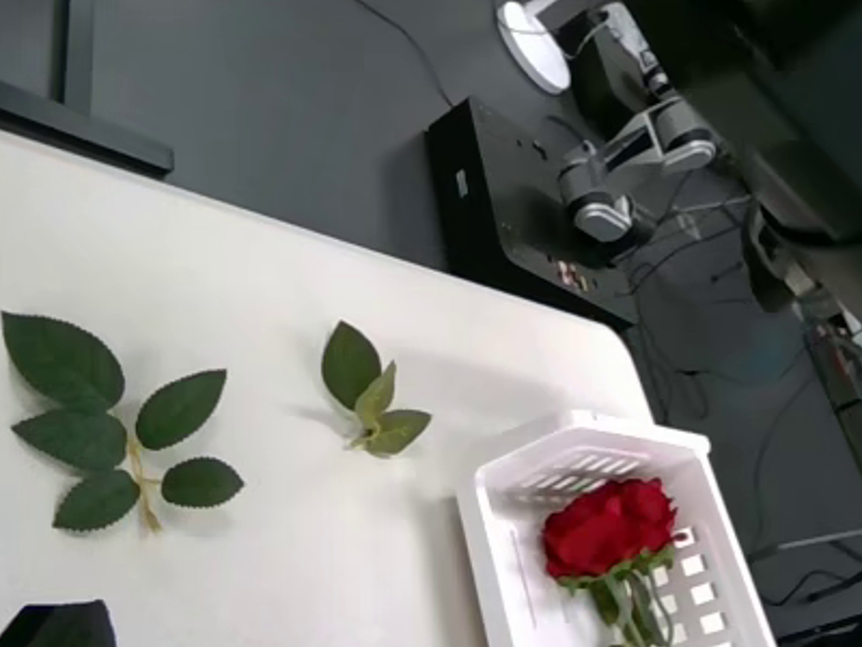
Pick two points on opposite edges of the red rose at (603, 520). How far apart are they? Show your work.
Physical span ≈ 5.8 cm
Edges: (592, 493), (620, 561)
Span in the image = √((620 - 592)² + (561 - 493)²) = 74 px
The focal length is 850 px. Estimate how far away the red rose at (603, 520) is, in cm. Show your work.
Depth = focal length × physical span / span in the image = 850 × 5.8 / 74 = 66.6 cm
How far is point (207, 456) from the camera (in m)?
0.511
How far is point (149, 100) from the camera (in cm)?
175.5
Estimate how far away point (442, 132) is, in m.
2.561
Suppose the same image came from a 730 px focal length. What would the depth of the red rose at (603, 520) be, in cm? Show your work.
Depth = focal length × physical span / span in the image = 730 × 5.8 / 74 = 57.2 cm
